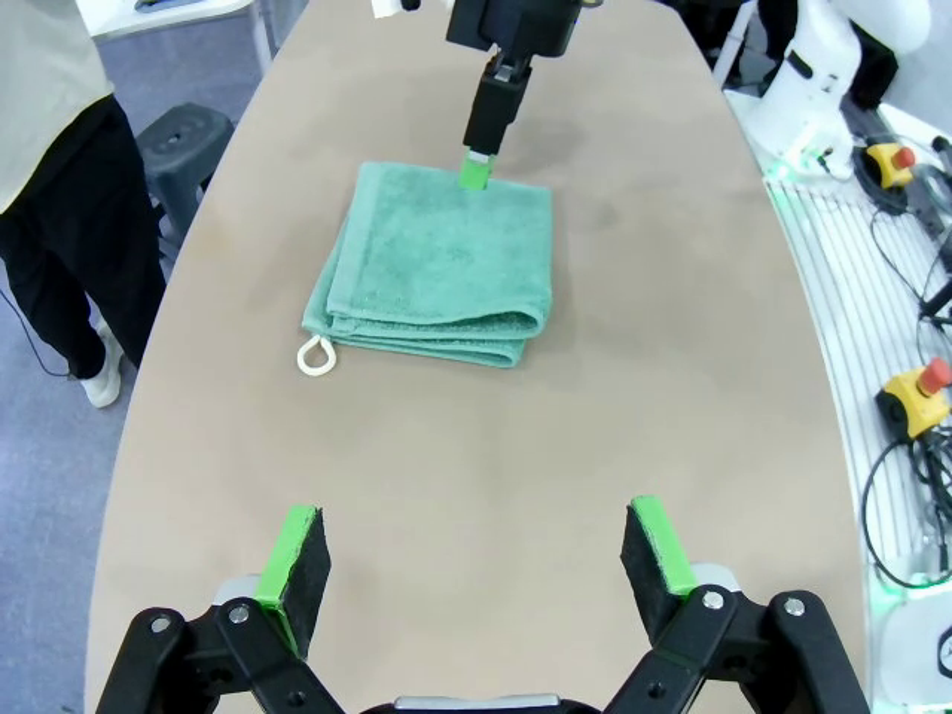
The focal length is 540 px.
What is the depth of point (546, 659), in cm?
31.0
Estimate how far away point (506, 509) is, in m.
0.355
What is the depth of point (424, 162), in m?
0.500
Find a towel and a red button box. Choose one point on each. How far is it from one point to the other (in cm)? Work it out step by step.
Towel: pixel (433, 268), depth ≈ 43.3 cm
Red button box: pixel (911, 399), depth ≈ 50.8 cm
Difference across the image ≈ 58.5 cm
Depth difference = 50.8 − 43.3 = 7.5 cm
Distance = √(difference across the image² + depth difference²) = √(58.5² + 7.5²) = 59.0 cm
